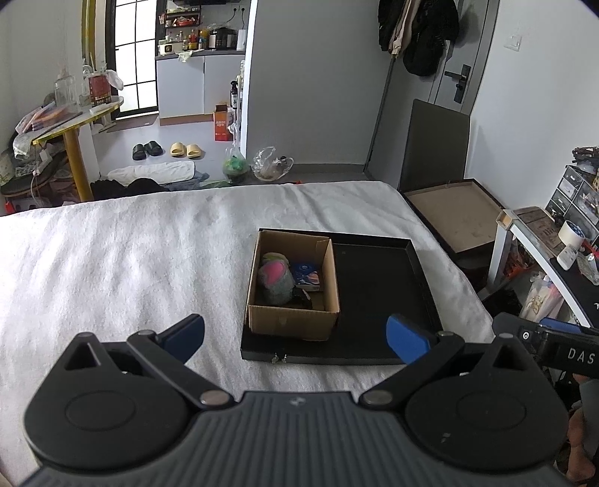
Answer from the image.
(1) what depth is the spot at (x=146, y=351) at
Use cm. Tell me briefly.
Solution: Looking through the camera, the spot at (x=146, y=351) is about 7.6 cm away.
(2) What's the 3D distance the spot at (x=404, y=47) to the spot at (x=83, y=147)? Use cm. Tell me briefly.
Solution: Between the spot at (x=404, y=47) and the spot at (x=83, y=147), the distance is 199.0 cm.
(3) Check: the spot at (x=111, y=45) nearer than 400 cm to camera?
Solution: Yes
